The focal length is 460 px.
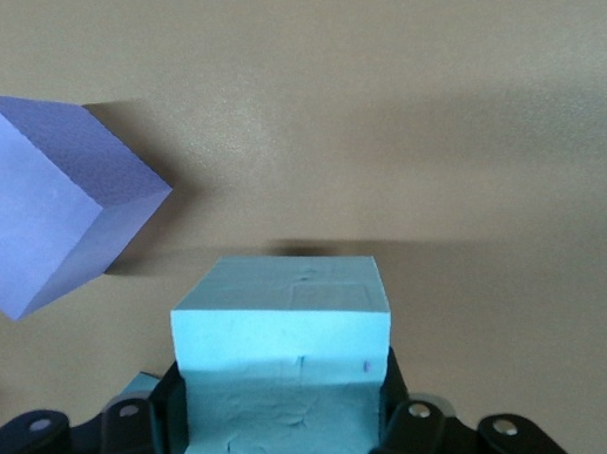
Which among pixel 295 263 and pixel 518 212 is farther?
pixel 518 212

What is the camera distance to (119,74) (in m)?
0.21

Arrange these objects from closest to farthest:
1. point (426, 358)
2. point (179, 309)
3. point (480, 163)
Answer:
point (179, 309) → point (480, 163) → point (426, 358)

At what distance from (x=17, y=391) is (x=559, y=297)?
28.3 centimetres

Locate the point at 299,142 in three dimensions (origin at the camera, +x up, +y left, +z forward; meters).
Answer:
(0.038, 0.002, 0.206)

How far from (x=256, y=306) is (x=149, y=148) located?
12.0 cm

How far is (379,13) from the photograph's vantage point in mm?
190

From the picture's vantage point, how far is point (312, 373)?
0.13 metres

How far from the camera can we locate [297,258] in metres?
0.18

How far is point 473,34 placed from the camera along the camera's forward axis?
187 millimetres

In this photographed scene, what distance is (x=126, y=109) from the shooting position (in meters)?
0.21

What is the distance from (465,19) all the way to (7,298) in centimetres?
21.4

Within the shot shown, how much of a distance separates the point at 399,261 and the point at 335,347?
0.09 metres

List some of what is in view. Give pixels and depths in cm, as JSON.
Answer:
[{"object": "purple block", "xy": [38, 202], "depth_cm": 16.5}]

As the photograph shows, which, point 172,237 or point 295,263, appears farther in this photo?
point 172,237

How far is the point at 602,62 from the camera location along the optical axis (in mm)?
182

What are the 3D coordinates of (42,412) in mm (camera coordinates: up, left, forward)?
(-45, 63, 112)

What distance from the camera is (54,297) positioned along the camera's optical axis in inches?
7.59
